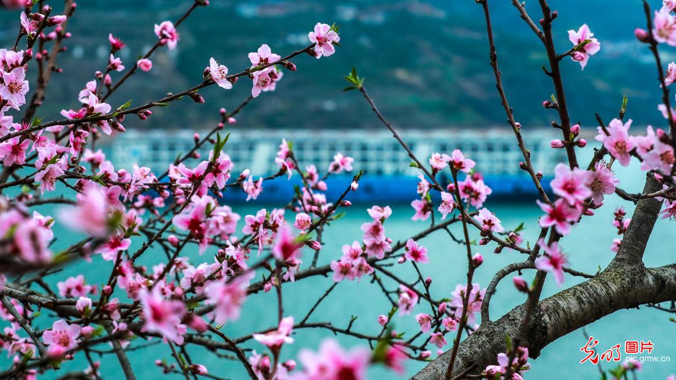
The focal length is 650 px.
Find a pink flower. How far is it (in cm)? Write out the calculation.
Pixel: (334, 362)
Edges: (302, 363), (369, 361)
Apparent size = sqrt((369 - 302)^2 + (363 - 361)^2) = 67 px
Actual size ≈ 3.3 cm
Depth = focal length * actual size / apparent size = 650 * 3.3 / 67 = 32.0 cm
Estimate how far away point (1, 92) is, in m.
0.41
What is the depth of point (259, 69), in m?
0.42
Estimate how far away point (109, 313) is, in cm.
38.3
